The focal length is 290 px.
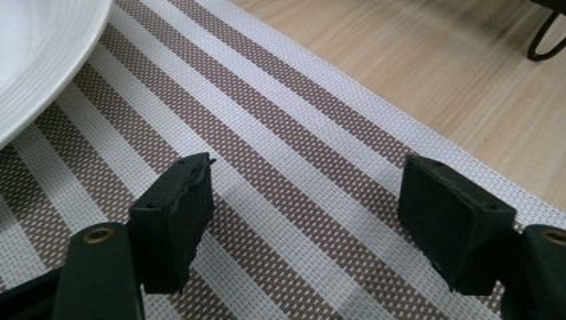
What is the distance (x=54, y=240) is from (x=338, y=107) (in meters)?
0.120

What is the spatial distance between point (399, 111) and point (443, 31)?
2.60 inches

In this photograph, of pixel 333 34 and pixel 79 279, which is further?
pixel 333 34

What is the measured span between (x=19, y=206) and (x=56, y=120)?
0.039 meters

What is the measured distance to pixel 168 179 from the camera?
0.243 ft

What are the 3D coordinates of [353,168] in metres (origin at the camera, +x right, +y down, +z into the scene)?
(0.027, 0.003, 0.114)

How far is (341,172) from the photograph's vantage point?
11.3cm

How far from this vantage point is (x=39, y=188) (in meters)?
0.109

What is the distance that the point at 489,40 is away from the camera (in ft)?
0.500

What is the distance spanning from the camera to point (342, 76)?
139 millimetres

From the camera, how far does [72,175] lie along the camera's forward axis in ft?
0.368

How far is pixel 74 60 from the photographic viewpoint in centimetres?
9.4

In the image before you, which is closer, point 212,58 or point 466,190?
point 466,190

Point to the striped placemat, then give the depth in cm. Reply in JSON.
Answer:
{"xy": [280, 152], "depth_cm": 11.7}

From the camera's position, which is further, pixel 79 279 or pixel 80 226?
pixel 80 226

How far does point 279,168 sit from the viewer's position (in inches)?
4.48

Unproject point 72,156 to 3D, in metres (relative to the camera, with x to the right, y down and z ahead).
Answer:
(-0.085, -0.001, 0.116)

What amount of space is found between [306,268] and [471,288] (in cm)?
4.7
